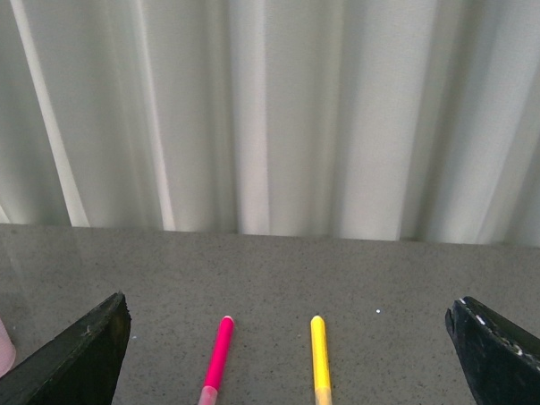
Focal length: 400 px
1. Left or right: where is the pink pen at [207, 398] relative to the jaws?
left
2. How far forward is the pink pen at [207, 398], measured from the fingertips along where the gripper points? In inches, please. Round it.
6 inches
